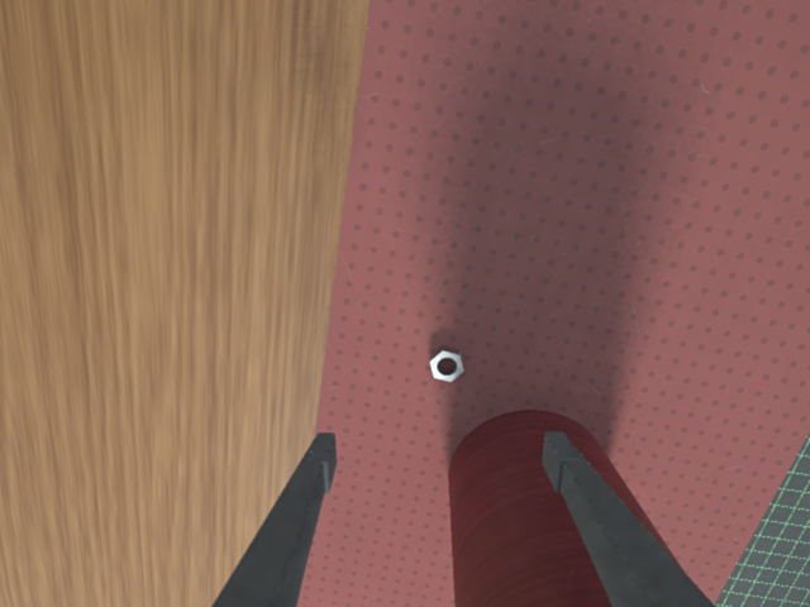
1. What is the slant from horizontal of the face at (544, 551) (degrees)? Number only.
89
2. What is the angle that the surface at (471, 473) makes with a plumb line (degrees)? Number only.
1
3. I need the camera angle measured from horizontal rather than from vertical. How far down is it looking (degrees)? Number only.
72
